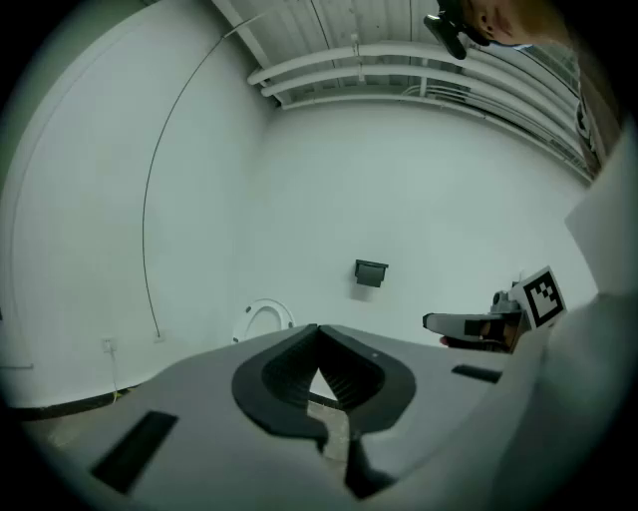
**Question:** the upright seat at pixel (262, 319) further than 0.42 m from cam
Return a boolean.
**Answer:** true

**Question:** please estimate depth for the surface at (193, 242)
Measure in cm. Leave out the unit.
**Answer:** 87.7

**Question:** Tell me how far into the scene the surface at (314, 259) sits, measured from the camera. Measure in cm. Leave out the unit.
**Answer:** 101.7

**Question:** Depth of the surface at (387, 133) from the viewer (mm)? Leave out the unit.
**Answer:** 951

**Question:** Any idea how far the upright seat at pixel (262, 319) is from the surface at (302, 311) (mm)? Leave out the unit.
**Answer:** 328

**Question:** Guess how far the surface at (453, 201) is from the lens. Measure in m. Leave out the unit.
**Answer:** 0.774

